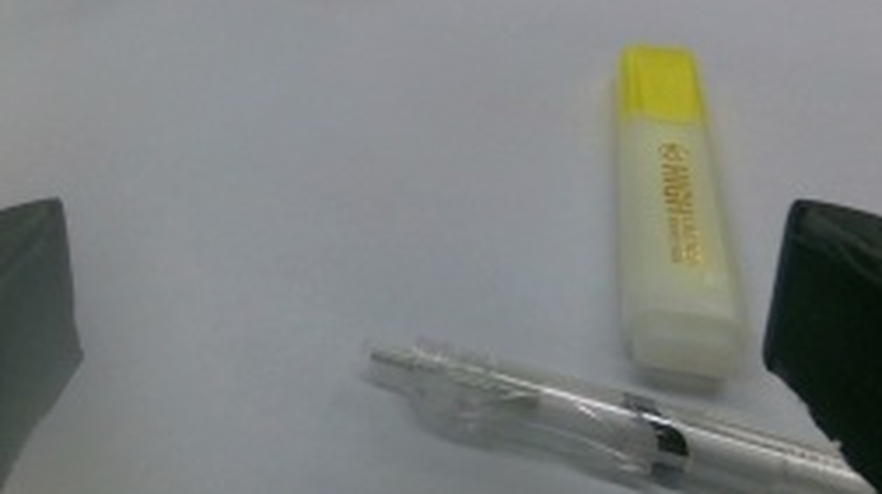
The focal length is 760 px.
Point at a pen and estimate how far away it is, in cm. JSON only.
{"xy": [635, 439], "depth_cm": 14.6}
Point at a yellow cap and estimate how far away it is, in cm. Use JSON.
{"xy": [663, 78], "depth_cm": 22.5}
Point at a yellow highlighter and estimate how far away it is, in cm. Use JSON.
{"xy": [687, 327], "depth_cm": 15.8}
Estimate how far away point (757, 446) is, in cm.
14.1
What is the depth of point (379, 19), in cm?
28.7
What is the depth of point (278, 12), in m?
0.295
